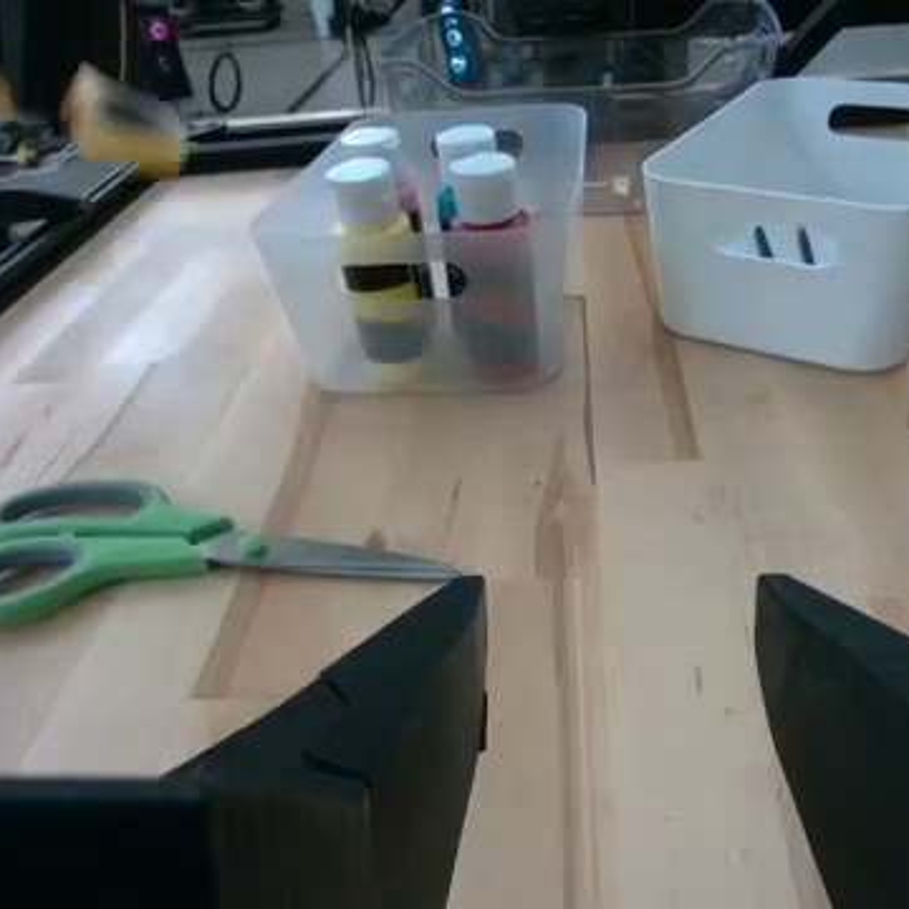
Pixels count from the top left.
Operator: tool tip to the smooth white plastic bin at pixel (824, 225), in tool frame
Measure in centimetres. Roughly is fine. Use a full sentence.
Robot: Measured from the fingertips in the gripper frame, the smooth white plastic bin lies 10 centimetres right, 3 centimetres up and 25 centimetres forward.
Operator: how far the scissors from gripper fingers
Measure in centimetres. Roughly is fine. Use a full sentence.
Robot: The straight-line distance between the gripper tips and the scissors is 25 centimetres.
